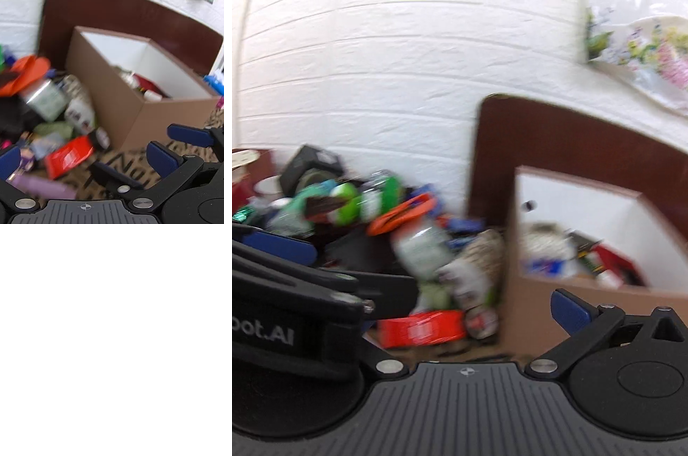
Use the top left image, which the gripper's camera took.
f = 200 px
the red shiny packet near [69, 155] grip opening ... 0.038m
